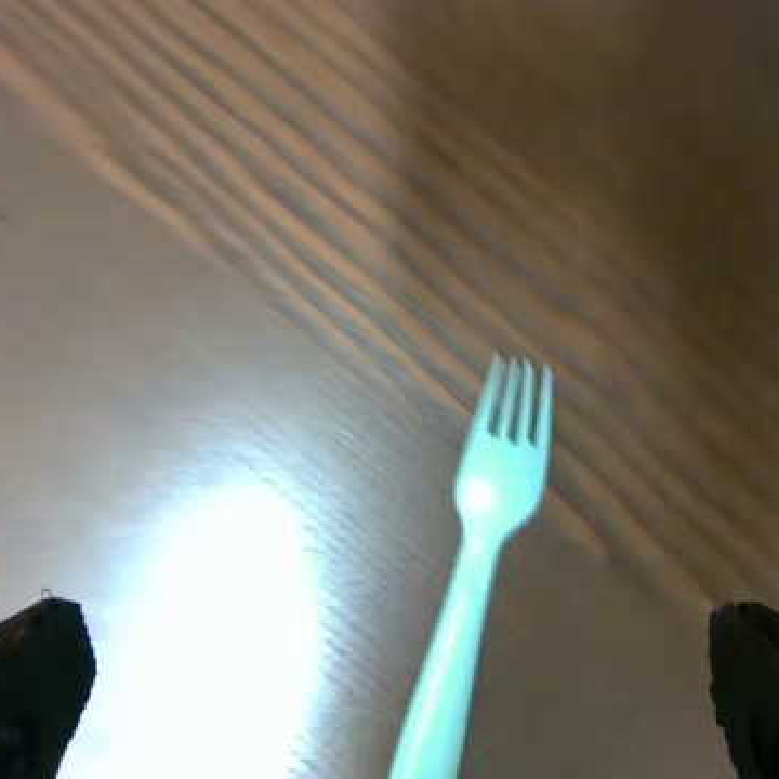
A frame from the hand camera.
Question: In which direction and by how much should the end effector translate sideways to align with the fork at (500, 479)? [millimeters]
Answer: 34 to the right

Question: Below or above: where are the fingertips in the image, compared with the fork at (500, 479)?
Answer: below

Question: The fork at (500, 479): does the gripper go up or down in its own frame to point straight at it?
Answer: down

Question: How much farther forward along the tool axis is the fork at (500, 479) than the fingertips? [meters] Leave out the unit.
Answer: 0.114

